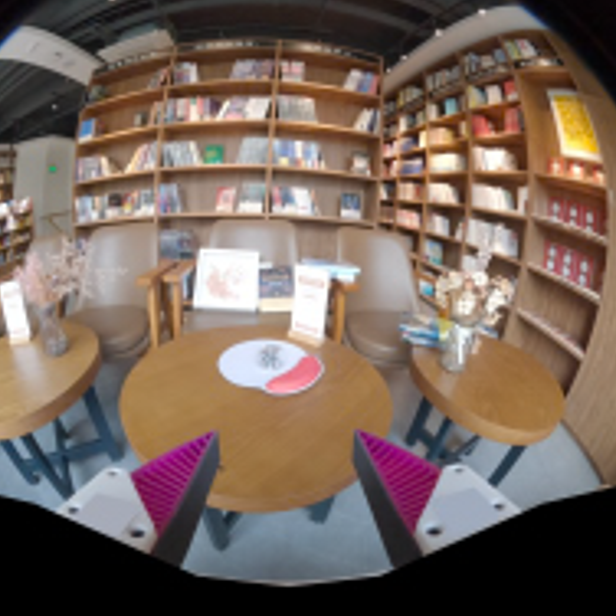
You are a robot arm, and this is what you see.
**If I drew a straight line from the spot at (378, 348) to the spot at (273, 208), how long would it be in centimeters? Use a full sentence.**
Going straight from the spot at (378, 348) to the spot at (273, 208) covers 151.2 centimetres.

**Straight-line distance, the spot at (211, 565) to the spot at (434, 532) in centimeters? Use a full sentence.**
Going straight from the spot at (211, 565) to the spot at (434, 532) covers 89.4 centimetres.

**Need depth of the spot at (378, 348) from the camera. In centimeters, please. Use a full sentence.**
The distance from the camera to the spot at (378, 348) is 108.6 centimetres.

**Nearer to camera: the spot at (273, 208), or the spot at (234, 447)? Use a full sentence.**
Of the spot at (273, 208) and the spot at (234, 447), the camera is closer to the spot at (234, 447).

